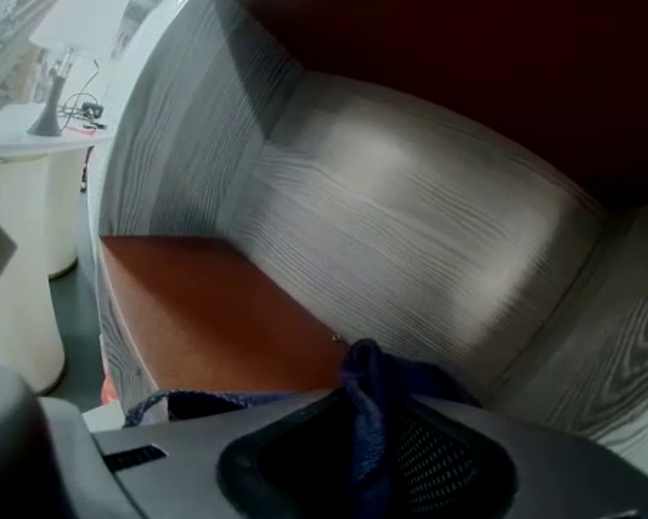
> Depth-wise, which is further back, the surface at column 283, row 212 or the surface at column 403, row 126?
Looks like the surface at column 283, row 212.
> camera to the red floor at pixel column 204, row 317 distance pls
Answer in meters.
Maybe 0.135 metres.
> Okay, the surface at column 333, row 393 versus the surface at column 205, row 347: which one's closer to the camera?
Pretty sure it's the surface at column 333, row 393.
> how far away is the grey back wall at pixel column 419, row 224 from the camera in this shot
Answer in meters.
It's about 0.147 metres away.
> Depth reading at the surface at column 531, row 230? Answer in meters.
The depth is 0.105 metres.
> distance from camera to the surface at column 384, row 179? Answer in meters.
I'd say 0.160 metres.
